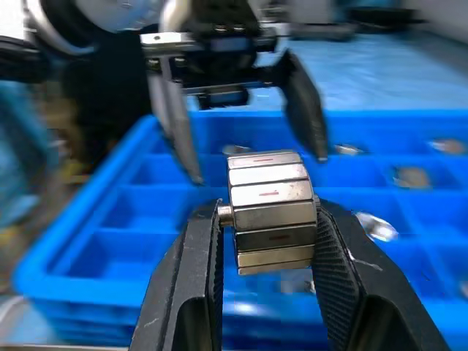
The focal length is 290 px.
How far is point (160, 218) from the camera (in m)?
0.23
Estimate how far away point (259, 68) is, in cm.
17.7
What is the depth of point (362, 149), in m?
0.28
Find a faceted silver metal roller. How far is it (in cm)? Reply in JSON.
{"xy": [272, 208], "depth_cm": 8.3}
